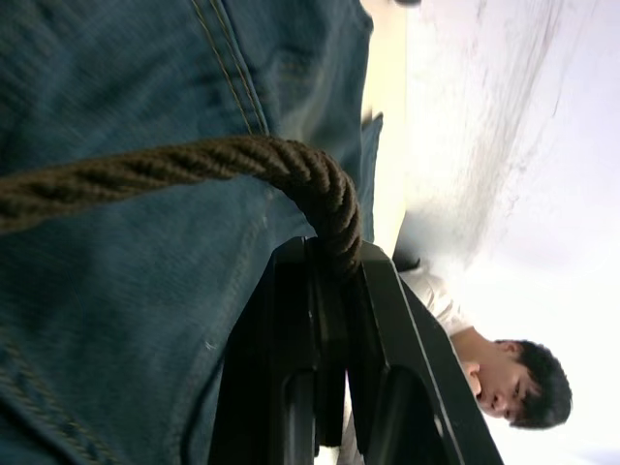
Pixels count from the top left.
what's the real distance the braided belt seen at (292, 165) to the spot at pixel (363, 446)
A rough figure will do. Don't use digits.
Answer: fifty millimetres
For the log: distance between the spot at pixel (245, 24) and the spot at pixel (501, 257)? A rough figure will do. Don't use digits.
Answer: nine hundred eighty-three millimetres
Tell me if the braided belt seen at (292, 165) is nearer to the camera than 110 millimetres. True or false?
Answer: true
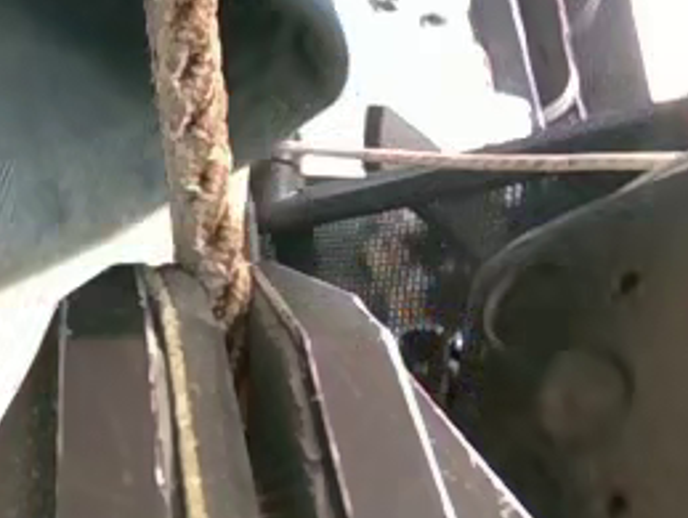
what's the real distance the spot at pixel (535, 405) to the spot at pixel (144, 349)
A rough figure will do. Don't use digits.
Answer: two hundred fifty-one millimetres
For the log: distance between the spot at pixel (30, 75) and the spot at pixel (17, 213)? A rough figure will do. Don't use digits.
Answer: twenty-two millimetres
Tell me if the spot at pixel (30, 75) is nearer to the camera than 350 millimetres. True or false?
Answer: true
